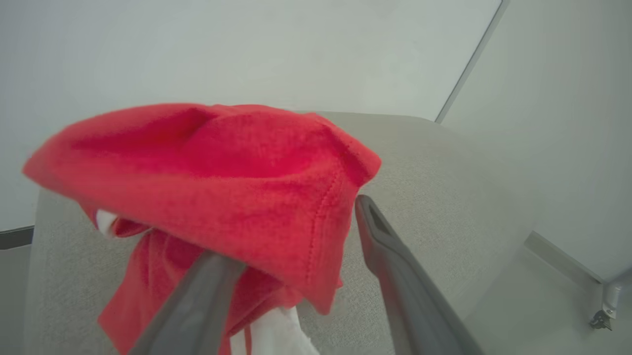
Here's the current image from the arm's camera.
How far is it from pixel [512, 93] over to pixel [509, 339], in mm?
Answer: That's roughly 783 mm.
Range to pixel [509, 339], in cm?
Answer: Approximately 64.0 cm.
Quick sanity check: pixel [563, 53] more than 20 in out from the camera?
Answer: yes
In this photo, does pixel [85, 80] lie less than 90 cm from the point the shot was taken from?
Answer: yes
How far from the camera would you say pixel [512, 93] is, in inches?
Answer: I'd estimate 32.5 in.
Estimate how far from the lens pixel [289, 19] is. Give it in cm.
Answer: Approximately 48.4 cm.
